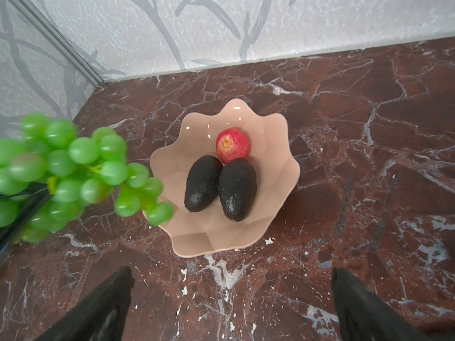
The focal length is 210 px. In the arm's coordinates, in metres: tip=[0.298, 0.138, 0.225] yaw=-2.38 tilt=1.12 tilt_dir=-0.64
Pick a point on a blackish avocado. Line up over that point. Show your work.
Blackish avocado: pixel (237, 183)
Where the gripper would land: (285, 301)
Error right in the picture ≈ -0.038 m
Error up in the picture ≈ 0.131 m
Picture right, in the arm's axes = (cos(yaw), sin(yaw)) = (cos(-2.38), sin(-2.38)) = (-0.724, -0.690)
Picture up, in the arm's axes = (-sin(yaw), cos(yaw)) = (0.690, -0.724)
Move = error right * picture right + error up * picture up = -0.038 * (-0.724, -0.690) + 0.131 * (0.690, -0.724) = (0.118, -0.069) m
Goal = tip + move = (0.298, 0.138) + (0.118, -0.069) = (0.416, 0.069) m
Length of the move = sqrt(0.118^2 + (-0.069)^2) = 0.137 m
Lined up to begin with (within 0.02 m)? 0.137 >= 0.02, so no
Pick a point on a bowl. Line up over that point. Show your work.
Bowl: pixel (202, 232)
Where the gripper would land: (285, 301)
Error right in the picture ≈ -0.105 m
Error up in the picture ≈ 0.082 m
Picture right, in the arm's axes = (cos(yaw), sin(yaw)) = (cos(-2.38), sin(-2.38)) = (-0.724, -0.690)
Picture up, in the arm's axes = (-sin(yaw), cos(yaw)) = (0.690, -0.724)
Move = error right * picture right + error up * picture up = -0.105 * (-0.724, -0.690) + 0.082 * (0.690, -0.724) = (0.133, 0.013) m
Goal = tip + move = (0.298, 0.138) + (0.133, 0.013) = (0.431, 0.151) m
Length of the move = sqrt(0.133^2 + 0.013^2) = 0.134 m
Lined up to begin with (within 0.02 m)? 0.134 >= 0.02, so no
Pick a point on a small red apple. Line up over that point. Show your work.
Small red apple: pixel (233, 147)
Where the gripper would land: (285, 301)
Error right in the picture ≈ -0.043 m
Error up in the picture ≈ 0.194 m
Picture right, in the arm's axes = (cos(yaw), sin(yaw)) = (cos(-2.38), sin(-2.38)) = (-0.724, -0.690)
Picture up, in the arm's axes = (-sin(yaw), cos(yaw)) = (0.690, -0.724)
Move = error right * picture right + error up * picture up = -0.043 * (-0.724, -0.690) + 0.194 * (0.690, -0.724) = (0.165, -0.111) m
Goal = tip + move = (0.298, 0.138) + (0.165, -0.111) = (0.463, 0.027) m
Length of the move = sqrt(0.165^2 + (-0.111)^2) = 0.199 m
Lined up to begin with (within 0.02 m)? 0.199 >= 0.02, so no
